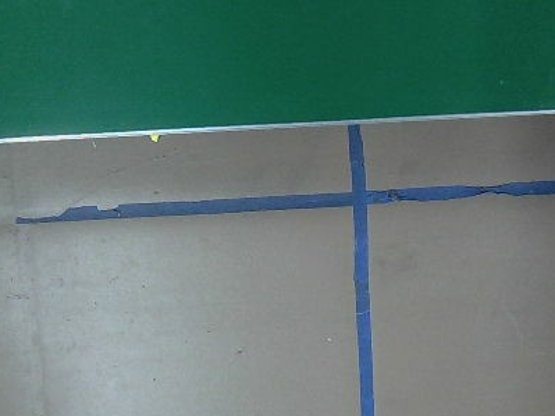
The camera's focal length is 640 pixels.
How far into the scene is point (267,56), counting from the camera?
15 inches
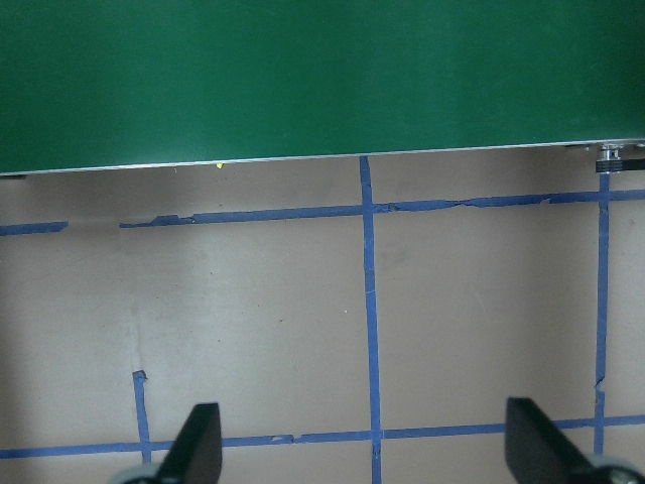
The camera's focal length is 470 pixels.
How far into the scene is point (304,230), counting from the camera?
19 inches
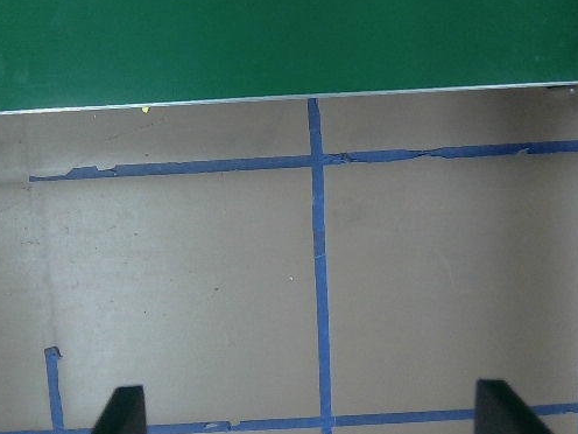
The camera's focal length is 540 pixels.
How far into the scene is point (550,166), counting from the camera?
19 inches
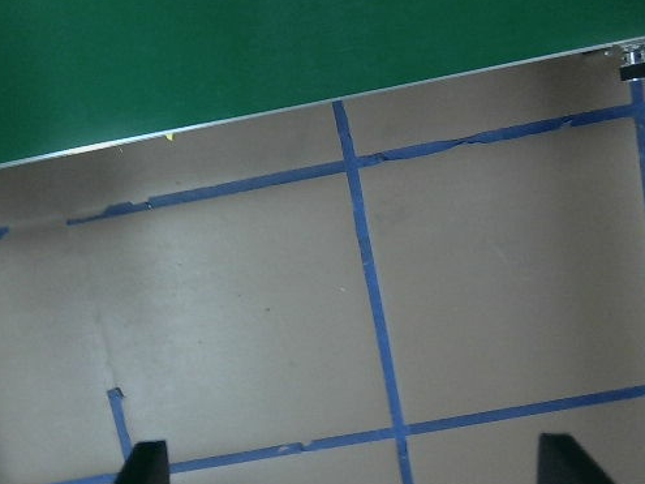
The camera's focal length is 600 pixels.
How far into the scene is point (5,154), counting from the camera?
17 inches
